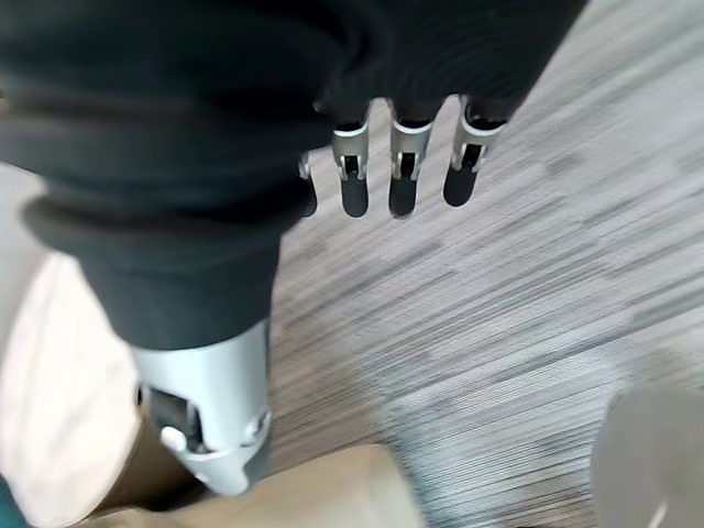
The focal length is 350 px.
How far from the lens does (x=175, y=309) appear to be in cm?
5.2

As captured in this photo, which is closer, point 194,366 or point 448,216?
point 194,366

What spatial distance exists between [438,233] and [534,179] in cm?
17.3

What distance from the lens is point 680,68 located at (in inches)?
20.33

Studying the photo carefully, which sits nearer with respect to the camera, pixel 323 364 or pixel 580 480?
pixel 580 480

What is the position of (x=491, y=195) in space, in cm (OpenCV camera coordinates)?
(27.1, -14.7, 60.4)

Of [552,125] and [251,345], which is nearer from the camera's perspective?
[251,345]

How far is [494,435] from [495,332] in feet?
0.519

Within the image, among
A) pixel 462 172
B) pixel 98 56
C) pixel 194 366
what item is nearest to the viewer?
pixel 98 56

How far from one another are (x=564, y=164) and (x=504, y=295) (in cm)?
23.2

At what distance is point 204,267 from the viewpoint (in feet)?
0.162

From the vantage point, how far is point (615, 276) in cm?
51.2

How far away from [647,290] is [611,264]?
0.188 feet

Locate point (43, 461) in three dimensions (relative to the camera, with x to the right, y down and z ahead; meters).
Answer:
(-0.527, 0.329, 0.621)

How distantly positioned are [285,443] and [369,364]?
236 mm

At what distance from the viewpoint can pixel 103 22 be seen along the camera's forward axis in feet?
0.110

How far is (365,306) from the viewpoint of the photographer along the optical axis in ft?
2.193

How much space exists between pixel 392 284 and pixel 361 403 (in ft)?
0.745

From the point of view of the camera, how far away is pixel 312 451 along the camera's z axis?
25.96 inches

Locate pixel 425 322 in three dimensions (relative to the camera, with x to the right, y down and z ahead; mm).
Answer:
(159, 77, 615)

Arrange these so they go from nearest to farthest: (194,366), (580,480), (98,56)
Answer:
(98,56) < (194,366) < (580,480)

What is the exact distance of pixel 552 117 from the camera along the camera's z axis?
22.90 inches

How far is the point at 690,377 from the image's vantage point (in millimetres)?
455
